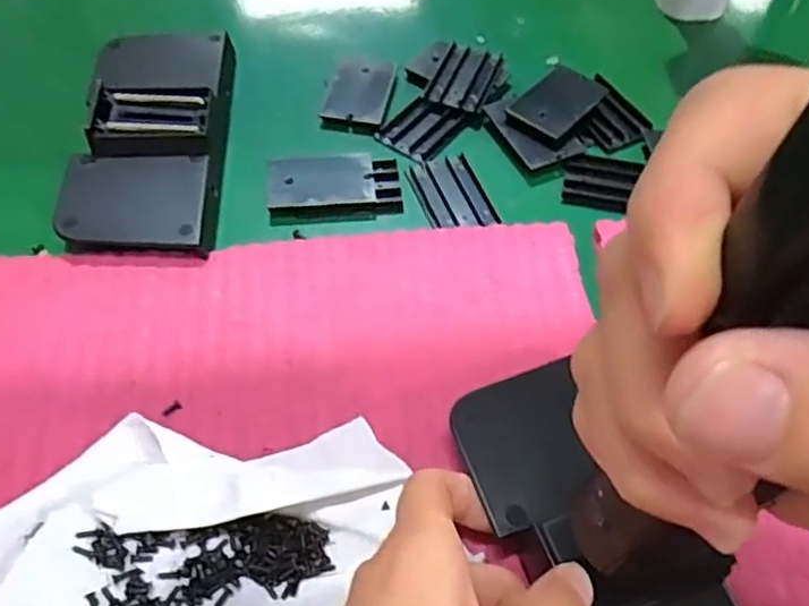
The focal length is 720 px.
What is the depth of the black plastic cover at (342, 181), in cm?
37.9
